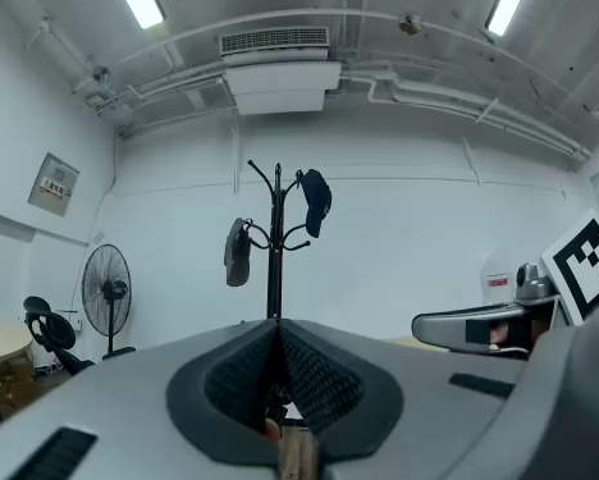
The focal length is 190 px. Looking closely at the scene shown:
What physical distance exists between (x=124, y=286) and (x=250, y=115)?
2.252 m

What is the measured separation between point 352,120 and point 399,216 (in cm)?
119.7

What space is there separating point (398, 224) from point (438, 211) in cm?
49.9

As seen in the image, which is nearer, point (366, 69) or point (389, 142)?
point (366, 69)

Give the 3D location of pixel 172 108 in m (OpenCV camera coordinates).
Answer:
(-1.528, -1.613, 1.760)

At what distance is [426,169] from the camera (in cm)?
185.0

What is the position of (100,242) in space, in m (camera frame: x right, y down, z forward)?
(-2.285, 0.073, 1.585)

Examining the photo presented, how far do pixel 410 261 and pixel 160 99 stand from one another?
10.173ft

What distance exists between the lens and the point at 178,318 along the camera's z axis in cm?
148.6

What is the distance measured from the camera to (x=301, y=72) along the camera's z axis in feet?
4.506

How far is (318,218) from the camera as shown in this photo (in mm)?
768

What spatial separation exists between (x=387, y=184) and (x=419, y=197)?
35.5 cm

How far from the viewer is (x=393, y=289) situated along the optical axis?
1.587m

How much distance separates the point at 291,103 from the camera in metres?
1.695

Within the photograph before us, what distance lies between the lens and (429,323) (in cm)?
15.2

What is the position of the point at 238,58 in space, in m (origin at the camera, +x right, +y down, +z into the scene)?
(-0.482, -1.557, 1.208)

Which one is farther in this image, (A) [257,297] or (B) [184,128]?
(B) [184,128]

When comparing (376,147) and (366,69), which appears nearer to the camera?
(366,69)

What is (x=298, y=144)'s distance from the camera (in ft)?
6.211

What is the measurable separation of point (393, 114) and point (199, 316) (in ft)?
9.898

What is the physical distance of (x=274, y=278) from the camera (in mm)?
759
